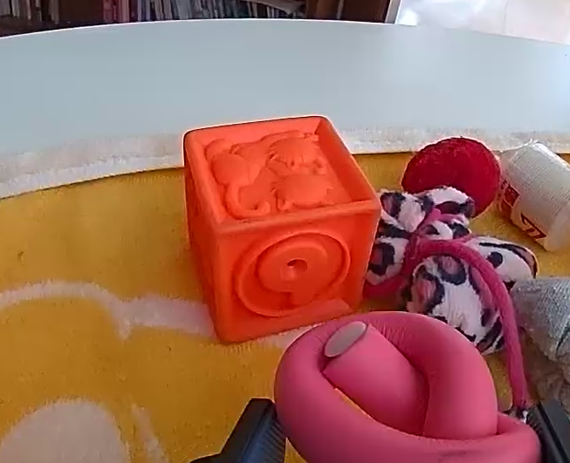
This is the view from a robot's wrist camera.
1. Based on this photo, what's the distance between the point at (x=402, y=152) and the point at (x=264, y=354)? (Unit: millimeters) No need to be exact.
136 millimetres.
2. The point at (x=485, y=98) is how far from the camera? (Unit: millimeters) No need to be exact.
338 millimetres.
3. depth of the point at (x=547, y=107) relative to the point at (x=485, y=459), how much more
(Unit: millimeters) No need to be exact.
255 millimetres.
